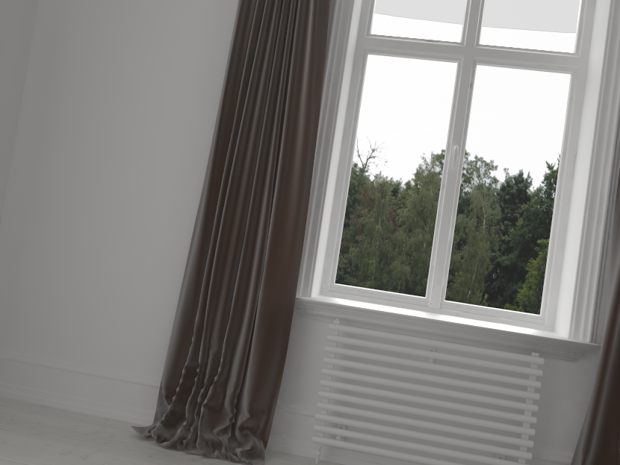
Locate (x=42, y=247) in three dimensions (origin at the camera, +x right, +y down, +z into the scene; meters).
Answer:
(-1.27, 0.07, 3.16)

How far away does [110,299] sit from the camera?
3091mm

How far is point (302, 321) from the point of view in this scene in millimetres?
2949

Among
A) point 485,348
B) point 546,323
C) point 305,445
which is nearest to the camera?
point 485,348

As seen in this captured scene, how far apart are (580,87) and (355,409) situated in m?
1.83

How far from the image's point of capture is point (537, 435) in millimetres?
2777

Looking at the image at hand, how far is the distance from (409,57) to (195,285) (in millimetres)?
1538

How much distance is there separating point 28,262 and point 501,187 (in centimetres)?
229

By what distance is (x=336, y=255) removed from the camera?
10.8 feet

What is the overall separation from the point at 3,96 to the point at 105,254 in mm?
873

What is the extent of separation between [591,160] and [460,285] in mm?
830

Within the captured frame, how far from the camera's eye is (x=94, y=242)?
3116 mm

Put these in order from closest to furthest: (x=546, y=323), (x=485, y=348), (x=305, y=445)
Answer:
(x=485, y=348), (x=305, y=445), (x=546, y=323)

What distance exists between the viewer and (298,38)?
2883 mm

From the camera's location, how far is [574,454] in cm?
268

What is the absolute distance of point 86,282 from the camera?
3113 millimetres

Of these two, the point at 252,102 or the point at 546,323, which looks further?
the point at 546,323

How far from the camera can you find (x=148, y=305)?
10.0 feet

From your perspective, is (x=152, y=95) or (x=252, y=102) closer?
(x=252, y=102)

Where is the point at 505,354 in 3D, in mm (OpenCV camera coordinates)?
(794, 496, 2703)

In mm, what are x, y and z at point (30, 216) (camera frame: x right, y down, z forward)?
(-1339, -77, 3173)

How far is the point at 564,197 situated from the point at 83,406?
8.00 ft

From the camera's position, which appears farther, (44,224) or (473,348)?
(44,224)
